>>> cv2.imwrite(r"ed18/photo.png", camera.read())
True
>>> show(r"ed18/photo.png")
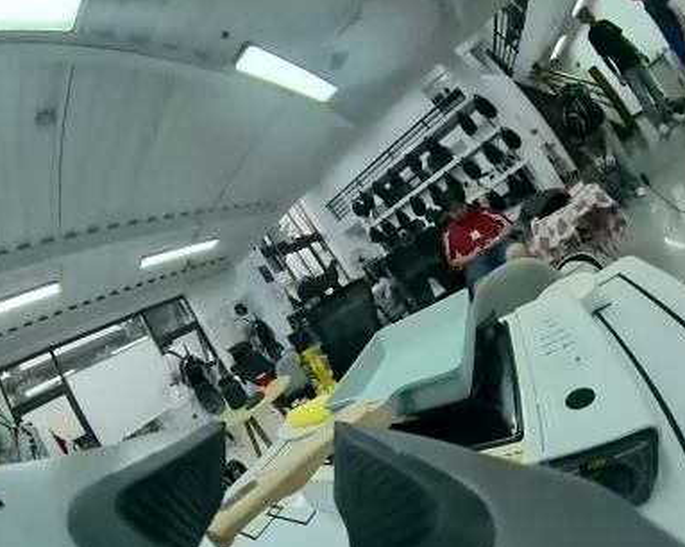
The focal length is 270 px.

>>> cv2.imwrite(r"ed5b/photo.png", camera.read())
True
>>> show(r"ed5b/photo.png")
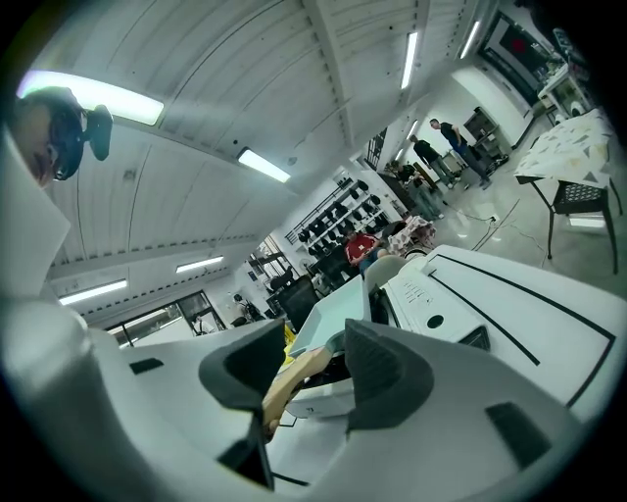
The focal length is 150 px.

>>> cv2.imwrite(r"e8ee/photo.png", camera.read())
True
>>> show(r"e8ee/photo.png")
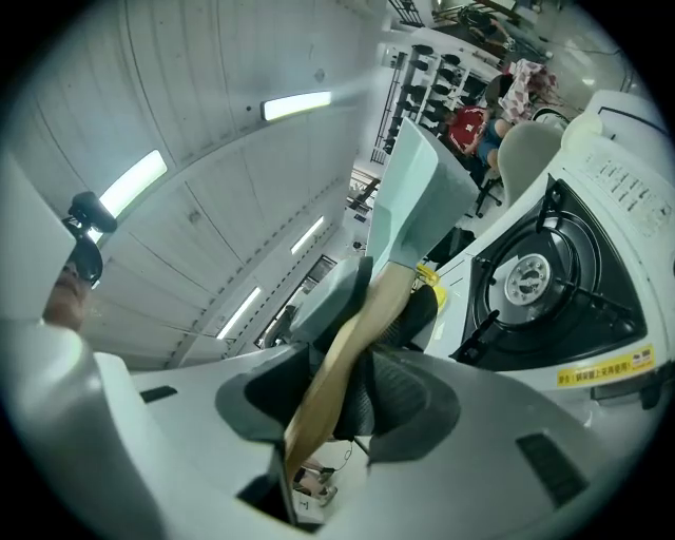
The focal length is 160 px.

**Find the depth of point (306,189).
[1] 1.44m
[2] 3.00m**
2

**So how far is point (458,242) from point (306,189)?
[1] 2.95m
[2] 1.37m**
1

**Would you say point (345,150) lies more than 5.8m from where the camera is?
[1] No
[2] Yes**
1

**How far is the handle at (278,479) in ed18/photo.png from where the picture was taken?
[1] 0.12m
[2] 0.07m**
1

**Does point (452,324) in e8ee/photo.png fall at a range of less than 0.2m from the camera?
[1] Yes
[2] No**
2

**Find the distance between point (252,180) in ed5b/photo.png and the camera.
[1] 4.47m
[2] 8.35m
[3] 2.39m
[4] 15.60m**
3

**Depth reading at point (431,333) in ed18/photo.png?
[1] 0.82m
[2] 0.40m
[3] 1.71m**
2

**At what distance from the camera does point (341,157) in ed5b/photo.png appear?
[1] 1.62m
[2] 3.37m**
2

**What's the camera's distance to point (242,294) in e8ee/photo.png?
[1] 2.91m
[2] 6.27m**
1

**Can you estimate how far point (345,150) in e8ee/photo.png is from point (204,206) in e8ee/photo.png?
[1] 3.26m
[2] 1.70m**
1

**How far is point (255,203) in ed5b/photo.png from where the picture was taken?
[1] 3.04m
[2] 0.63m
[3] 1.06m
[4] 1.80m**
1

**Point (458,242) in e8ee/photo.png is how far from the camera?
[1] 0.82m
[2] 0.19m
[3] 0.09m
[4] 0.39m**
1

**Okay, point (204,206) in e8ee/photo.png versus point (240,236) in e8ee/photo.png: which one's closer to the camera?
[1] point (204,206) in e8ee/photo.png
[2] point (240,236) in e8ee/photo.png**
1

